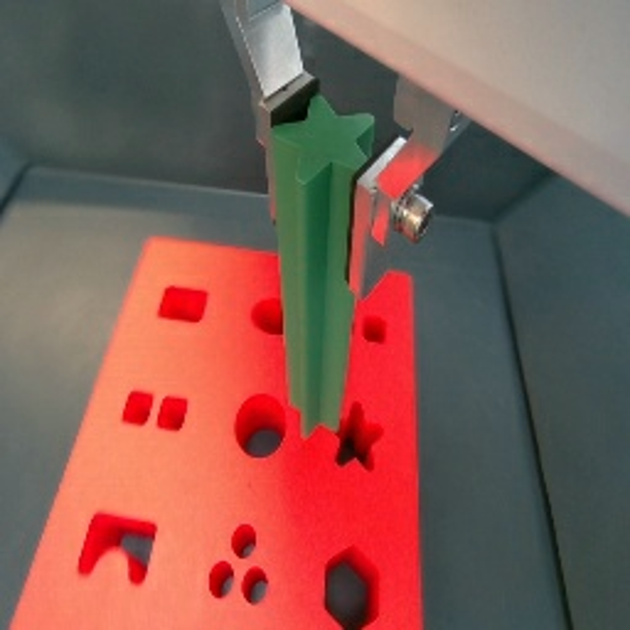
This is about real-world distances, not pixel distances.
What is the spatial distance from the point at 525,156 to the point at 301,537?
13.47 inches

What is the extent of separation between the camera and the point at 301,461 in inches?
9.96

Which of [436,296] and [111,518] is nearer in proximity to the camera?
[111,518]

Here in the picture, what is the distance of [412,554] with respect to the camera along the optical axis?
0.759ft

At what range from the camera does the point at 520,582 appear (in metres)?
0.272

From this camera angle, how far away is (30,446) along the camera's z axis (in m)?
0.300

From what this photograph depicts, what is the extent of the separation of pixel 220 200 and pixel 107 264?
125 millimetres

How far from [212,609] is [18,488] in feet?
0.594

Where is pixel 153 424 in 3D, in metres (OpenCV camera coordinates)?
(-0.105, 0.056, 0.260)

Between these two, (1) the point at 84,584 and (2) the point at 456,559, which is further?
(2) the point at 456,559

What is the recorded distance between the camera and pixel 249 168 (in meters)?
0.414

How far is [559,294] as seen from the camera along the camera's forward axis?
335 mm

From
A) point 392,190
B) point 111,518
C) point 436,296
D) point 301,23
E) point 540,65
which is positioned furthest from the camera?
point 436,296

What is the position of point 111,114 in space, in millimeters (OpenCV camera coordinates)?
(-201, -154, 390)

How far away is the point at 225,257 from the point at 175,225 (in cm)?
10.9

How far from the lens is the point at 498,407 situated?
0.330 meters

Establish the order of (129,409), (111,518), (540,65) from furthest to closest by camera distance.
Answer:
(129,409)
(111,518)
(540,65)

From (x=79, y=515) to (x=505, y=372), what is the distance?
34.2 centimetres

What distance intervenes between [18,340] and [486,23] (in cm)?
40.2

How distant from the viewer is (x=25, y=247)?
0.385 meters

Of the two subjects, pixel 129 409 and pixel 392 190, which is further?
pixel 129 409

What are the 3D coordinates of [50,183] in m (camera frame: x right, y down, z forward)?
(-0.288, -0.110, 0.425)

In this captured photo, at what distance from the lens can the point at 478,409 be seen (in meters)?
0.329
